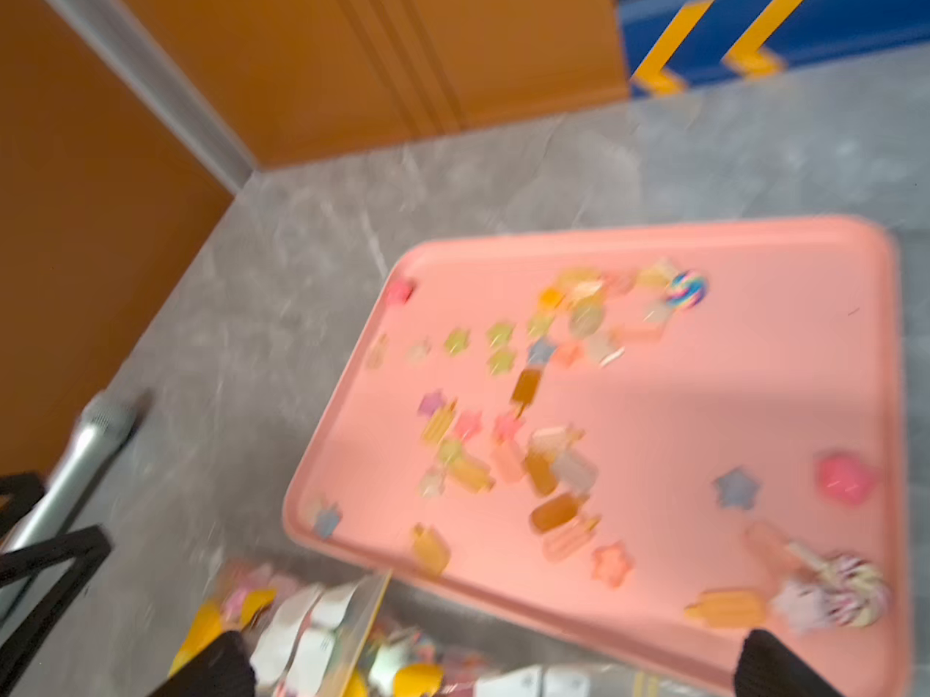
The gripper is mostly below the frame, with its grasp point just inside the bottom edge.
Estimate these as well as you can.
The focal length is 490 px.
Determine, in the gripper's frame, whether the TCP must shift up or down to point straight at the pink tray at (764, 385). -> down
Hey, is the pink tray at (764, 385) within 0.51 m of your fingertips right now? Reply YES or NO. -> YES
